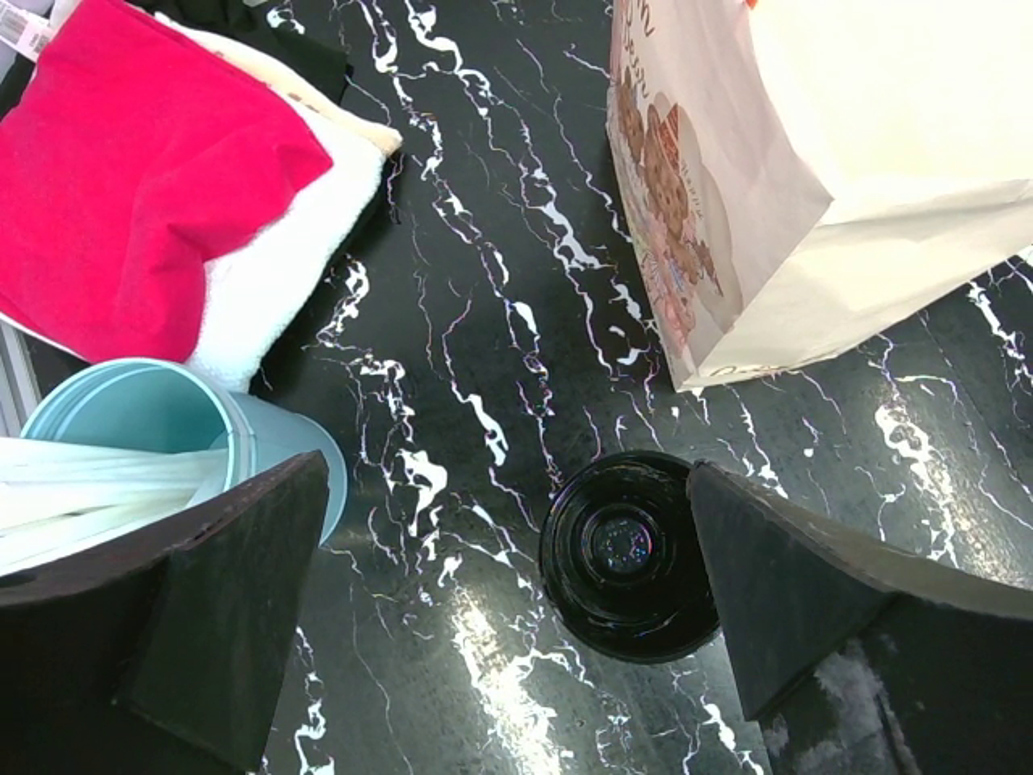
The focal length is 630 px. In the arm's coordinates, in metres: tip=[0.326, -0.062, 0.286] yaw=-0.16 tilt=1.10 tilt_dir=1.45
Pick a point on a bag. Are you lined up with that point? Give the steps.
Bag: pixel (823, 160)
Where the gripper would land if lowered vertically: (540, 520)
Offset right in the picture ≈ 0.084 m
Offset up in the picture ≈ 0.087 m
Picture right, in the arm's axes = (cos(yaw), sin(yaw)) = (cos(-0.16), sin(-0.16)) = (0.987, -0.159)
Picture up, in the arm's axes = (-sin(yaw), cos(yaw)) = (0.159, 0.987)
Move = offset right × picture right + offset up × picture up = 0.084 × (0.987, -0.159) + 0.087 × (0.159, 0.987) = (0.097, 0.073) m
Target = tip + move = (0.326, -0.062) + (0.097, 0.073) = (0.423, 0.011) m
Length of the move = √(0.097² + 0.073²) = 0.121 m
Lined up (within 0.02 m)? 0.121 ≥ 0.02, so no
